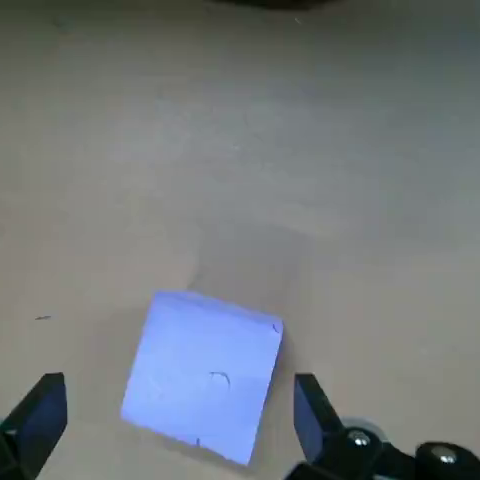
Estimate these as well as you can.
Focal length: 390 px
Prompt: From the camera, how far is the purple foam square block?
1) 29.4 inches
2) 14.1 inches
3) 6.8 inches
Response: 3)

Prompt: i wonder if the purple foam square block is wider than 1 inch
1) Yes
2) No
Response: 1)

